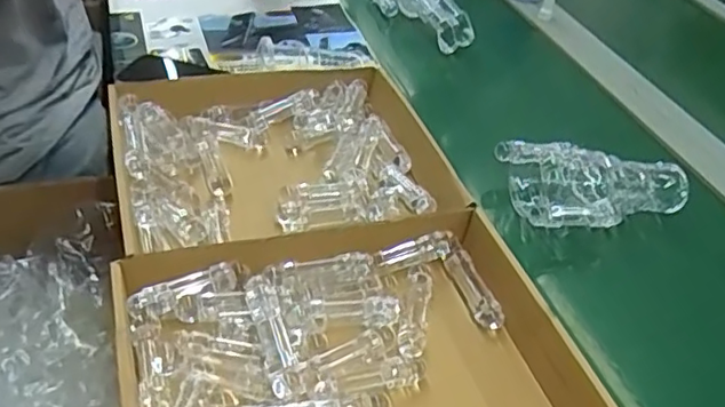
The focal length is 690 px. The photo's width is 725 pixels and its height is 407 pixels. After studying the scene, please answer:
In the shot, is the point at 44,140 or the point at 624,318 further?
the point at 44,140

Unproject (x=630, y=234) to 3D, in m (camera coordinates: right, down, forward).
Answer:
(0.300, 0.035, 0.767)

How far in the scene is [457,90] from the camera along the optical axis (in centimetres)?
134.5

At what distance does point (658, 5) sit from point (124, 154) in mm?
1271

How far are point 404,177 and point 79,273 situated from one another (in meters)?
0.395

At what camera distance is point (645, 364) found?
0.830 metres

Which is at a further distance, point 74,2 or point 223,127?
point 74,2

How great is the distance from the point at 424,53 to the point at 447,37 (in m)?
0.135

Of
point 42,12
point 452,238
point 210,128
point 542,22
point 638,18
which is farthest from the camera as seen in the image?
point 638,18

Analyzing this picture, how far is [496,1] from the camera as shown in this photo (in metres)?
1.181

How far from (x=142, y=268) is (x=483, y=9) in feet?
2.810

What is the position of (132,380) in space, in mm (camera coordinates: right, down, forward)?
(-152, 117, 453)

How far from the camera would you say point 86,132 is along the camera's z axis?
3.235 feet

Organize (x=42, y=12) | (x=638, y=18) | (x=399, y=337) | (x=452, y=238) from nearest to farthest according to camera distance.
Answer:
(x=399, y=337)
(x=452, y=238)
(x=42, y=12)
(x=638, y=18)

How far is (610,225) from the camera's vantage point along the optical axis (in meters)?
0.699

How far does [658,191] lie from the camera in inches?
28.25

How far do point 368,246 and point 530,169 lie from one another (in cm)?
24.6

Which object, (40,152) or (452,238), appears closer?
(452,238)

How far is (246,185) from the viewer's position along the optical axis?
71.0 cm

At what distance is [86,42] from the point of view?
42.49 inches

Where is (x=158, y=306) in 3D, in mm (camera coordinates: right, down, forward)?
(-157, 80, 528)

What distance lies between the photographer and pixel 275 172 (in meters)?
0.732

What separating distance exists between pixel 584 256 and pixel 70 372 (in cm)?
53.9
